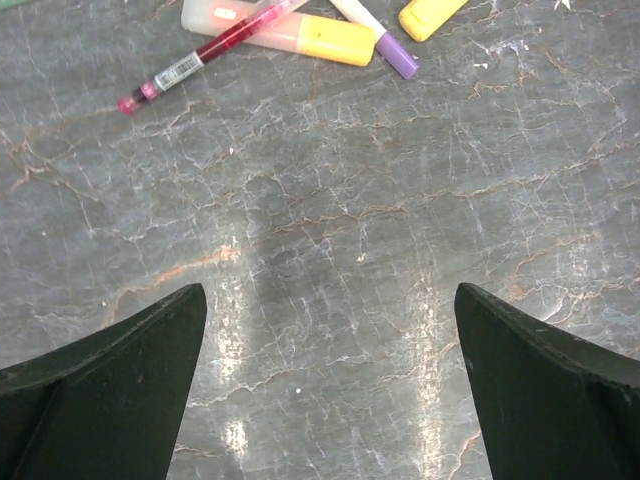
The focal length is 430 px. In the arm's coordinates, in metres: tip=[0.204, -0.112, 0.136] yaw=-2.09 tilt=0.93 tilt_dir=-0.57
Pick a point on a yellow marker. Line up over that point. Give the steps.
Yellow marker: pixel (418, 22)
Where the gripper would land: (317, 279)
Offset right in the picture ≈ 0.063 m
Offset up in the picture ≈ 0.160 m
Picture right, in the arm's axes = (cos(yaw), sin(yaw)) = (cos(-2.09), sin(-2.09)) = (-0.496, -0.868)
Picture up, in the arm's axes = (-sin(yaw), cos(yaw)) = (0.868, -0.496)
Move = offset right * picture right + offset up * picture up = 0.063 * (-0.496, -0.868) + 0.160 * (0.868, -0.496) = (0.108, -0.134) m
New position = tip + move = (0.204, -0.112) + (0.108, -0.134) = (0.312, -0.246) m
Distance to move = sqrt(0.108^2 + (-0.134)^2) = 0.172 m
Lined up before the move (within 0.02 m)? 0.172 >= 0.02, so no
